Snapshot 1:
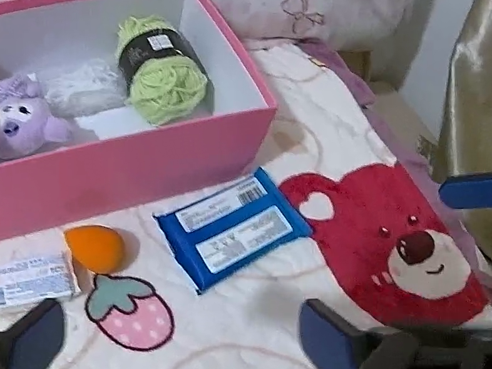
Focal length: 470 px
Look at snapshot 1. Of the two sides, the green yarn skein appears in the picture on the left.
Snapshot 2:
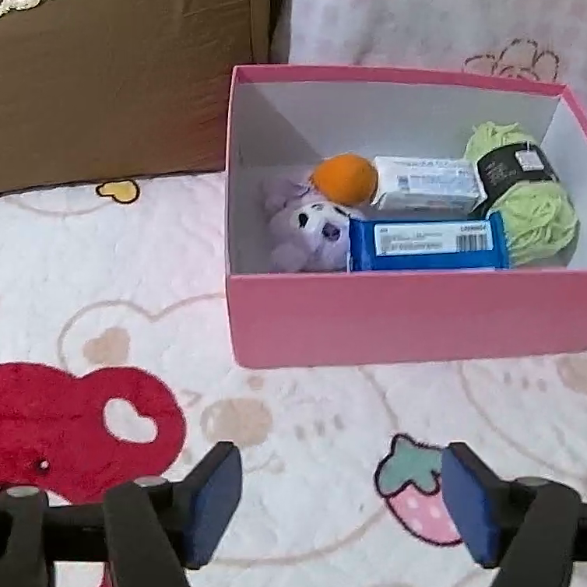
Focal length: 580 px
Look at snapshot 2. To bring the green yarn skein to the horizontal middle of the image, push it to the left.
